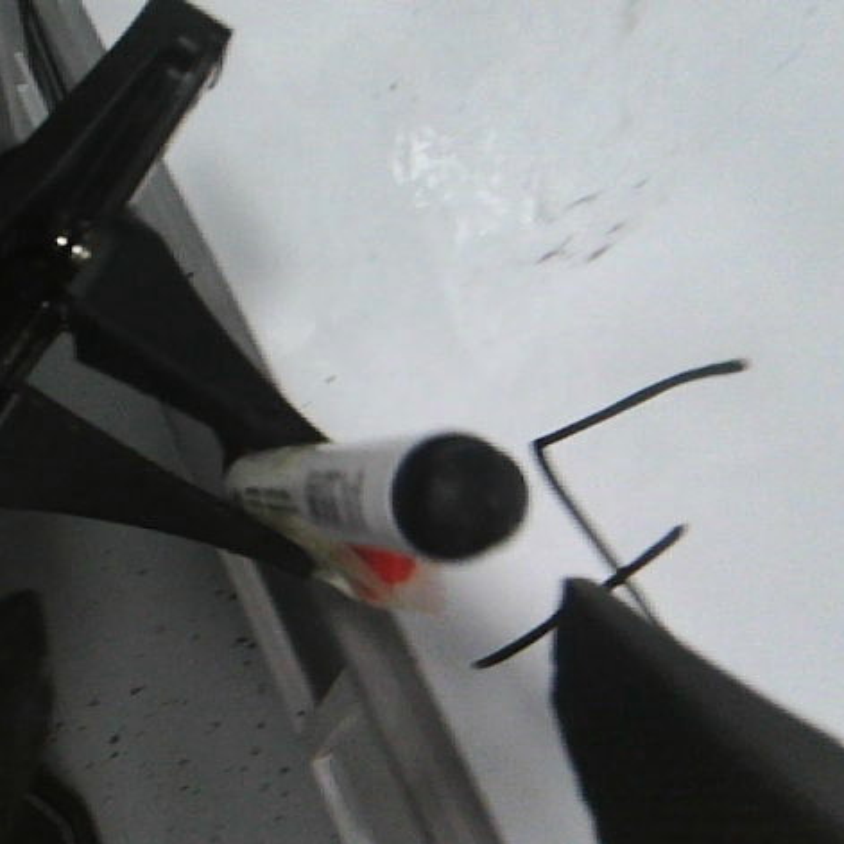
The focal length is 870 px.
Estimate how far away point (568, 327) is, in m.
0.236
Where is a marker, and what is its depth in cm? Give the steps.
Location: (441, 497)
Edges: (376, 441), (376, 547)
Apparent span = 547 - 441 = 106 px
Physical span ≈ 1.4 cm
Distance = focal length · physical span / apparent span = 870 · 1.4 / 106 = 11.5 cm
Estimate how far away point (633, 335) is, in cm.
22.6
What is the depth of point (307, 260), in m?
0.287
